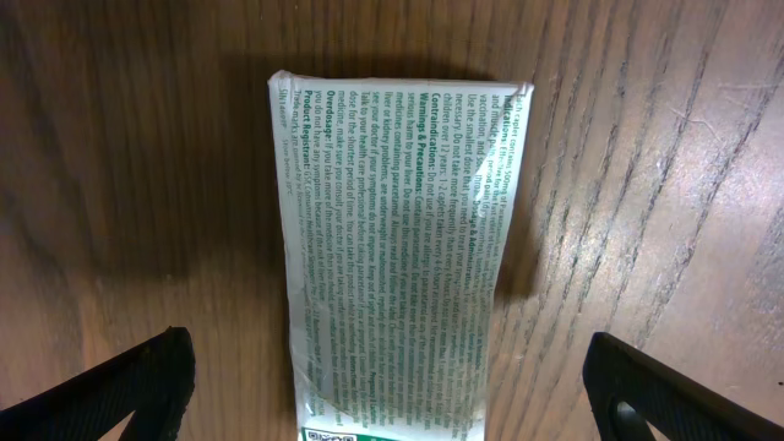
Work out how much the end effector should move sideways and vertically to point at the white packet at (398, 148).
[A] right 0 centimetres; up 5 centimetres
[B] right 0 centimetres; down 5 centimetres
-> A
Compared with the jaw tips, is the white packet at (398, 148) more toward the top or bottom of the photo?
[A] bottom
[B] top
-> B
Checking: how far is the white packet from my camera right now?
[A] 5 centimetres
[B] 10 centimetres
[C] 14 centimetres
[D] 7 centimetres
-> D
